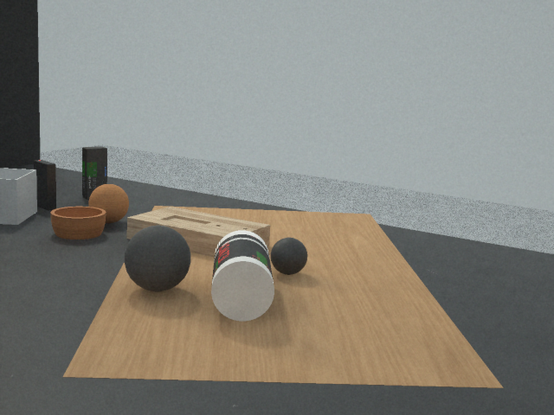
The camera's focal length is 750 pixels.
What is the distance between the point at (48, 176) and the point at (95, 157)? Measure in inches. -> about 4.0 inches
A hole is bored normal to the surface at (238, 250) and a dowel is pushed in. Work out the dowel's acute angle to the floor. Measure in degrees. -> about 80°
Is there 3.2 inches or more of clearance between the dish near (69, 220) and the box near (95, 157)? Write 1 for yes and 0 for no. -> 1
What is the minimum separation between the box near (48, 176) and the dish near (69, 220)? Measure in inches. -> about 4.2 inches
